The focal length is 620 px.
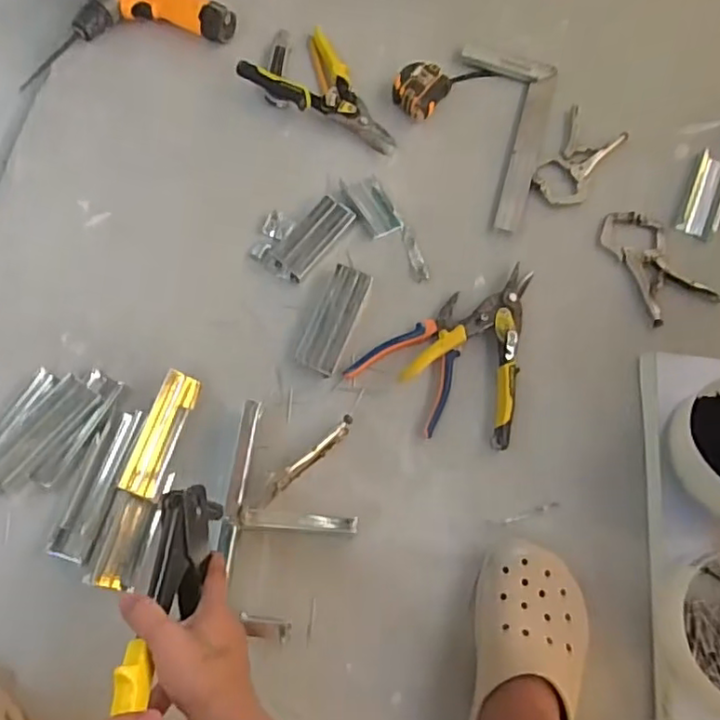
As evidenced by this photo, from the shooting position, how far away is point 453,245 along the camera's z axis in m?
0.81

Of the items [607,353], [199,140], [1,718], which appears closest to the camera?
[1,718]

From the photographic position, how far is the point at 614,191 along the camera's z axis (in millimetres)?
849

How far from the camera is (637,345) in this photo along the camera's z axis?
78.5cm

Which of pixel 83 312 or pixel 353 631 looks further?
pixel 83 312

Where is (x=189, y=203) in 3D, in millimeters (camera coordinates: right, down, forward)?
(-228, -209, 825)

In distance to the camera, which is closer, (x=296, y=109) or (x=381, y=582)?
(x=381, y=582)

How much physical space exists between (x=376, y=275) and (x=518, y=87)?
37.4 centimetres

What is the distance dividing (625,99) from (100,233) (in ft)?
2.52

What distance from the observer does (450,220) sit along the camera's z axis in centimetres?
82.6

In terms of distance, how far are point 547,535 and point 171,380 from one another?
0.45 metres

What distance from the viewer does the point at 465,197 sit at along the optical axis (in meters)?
0.83

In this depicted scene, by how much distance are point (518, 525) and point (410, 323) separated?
0.27 m

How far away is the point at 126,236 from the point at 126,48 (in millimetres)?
305

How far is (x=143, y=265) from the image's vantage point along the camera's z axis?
0.80m

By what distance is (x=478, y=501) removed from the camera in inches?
27.17

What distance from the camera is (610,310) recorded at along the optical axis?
2.583ft

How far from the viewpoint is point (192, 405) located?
719 millimetres

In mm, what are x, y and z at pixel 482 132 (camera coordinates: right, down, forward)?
(173, -321, 872)

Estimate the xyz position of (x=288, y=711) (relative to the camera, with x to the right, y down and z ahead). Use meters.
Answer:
(-0.071, 0.349, 0.614)

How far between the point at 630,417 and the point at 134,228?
26.39 inches

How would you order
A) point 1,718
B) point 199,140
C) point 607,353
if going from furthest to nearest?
1. point 199,140
2. point 607,353
3. point 1,718

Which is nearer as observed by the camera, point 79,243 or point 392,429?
point 392,429
